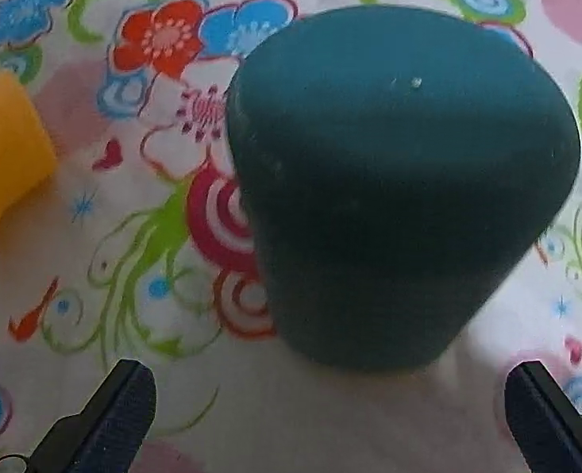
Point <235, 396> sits 15.9cm from the camera.
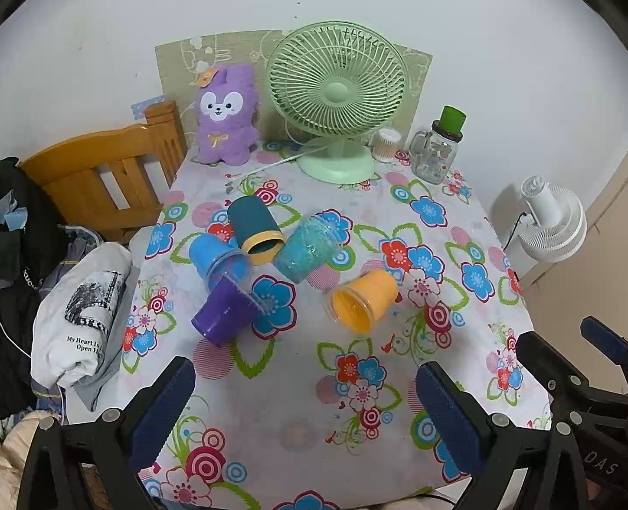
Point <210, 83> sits 43.7cm from the camera.
